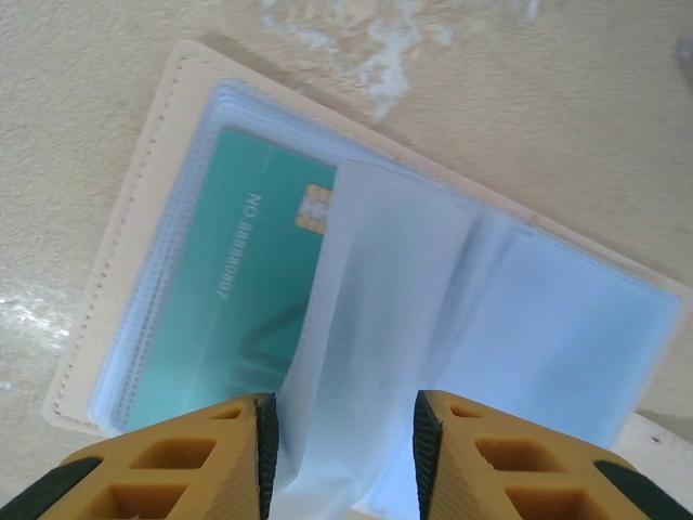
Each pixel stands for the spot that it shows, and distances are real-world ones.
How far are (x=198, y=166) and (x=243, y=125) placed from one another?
0.016 metres

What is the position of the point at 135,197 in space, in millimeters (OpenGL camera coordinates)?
(-54, 15, -110)

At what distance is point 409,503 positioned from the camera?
0.400 ft

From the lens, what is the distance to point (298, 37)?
10.7 centimetres

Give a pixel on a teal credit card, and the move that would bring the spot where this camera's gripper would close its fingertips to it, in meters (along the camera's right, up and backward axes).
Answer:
(227, 282), offset (-0.031, 0.027, -0.017)

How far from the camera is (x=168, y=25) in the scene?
0.338 ft

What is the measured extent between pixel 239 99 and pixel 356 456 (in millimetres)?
96

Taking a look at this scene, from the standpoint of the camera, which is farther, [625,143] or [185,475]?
[625,143]

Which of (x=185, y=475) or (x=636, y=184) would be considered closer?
(x=185, y=475)

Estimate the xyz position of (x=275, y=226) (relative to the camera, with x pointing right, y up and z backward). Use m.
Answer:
(-0.018, 0.008, -0.111)

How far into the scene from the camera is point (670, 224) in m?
0.127

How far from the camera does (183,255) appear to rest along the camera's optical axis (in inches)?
4.37

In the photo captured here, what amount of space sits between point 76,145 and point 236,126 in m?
0.040

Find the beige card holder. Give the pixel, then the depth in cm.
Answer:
(165, 163), 10.9 cm

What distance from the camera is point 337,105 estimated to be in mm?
111

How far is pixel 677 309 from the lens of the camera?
5.24 inches

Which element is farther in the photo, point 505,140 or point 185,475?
point 505,140

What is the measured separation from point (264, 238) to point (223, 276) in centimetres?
1.5

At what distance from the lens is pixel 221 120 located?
10.8 cm
